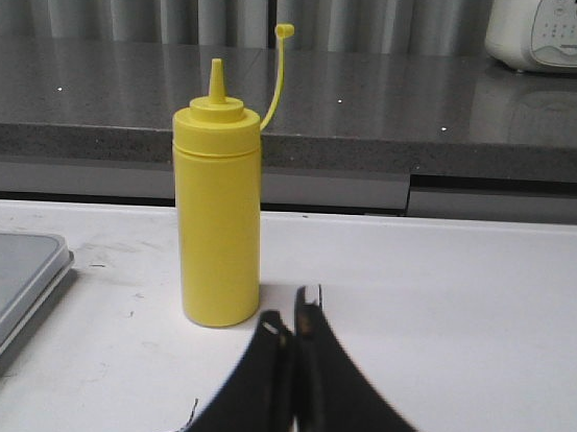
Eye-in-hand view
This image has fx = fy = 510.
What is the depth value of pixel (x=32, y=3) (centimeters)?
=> 113.1cm
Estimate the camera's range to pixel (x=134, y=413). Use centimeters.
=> 32.9cm
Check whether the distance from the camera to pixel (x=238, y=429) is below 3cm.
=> No
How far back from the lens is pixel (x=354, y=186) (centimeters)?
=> 59.1cm
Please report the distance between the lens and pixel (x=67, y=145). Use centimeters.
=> 56.6cm
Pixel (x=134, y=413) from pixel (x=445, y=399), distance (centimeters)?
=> 20.4cm
